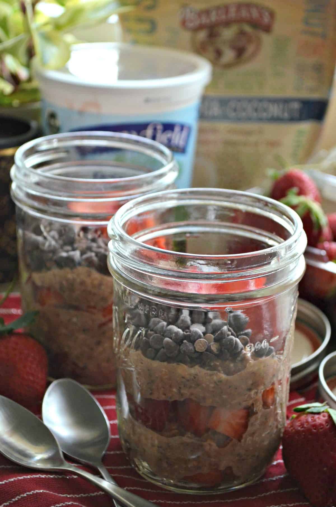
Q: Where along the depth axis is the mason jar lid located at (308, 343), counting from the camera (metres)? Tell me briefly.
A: 0.506 m, roughly.
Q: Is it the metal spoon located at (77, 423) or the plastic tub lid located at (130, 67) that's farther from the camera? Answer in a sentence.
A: I think the plastic tub lid.
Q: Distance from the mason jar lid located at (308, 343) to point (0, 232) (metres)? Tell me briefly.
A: Estimated: 0.204 m.
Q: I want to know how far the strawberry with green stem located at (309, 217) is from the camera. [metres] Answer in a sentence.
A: That's 0.535 m.
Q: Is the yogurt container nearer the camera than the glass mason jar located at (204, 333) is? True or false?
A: False.
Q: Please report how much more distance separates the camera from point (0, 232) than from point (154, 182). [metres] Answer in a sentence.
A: It's 0.100 m deeper.
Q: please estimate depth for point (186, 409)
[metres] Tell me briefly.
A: About 0.399 m from the camera.
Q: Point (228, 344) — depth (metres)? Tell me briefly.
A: About 0.391 m.
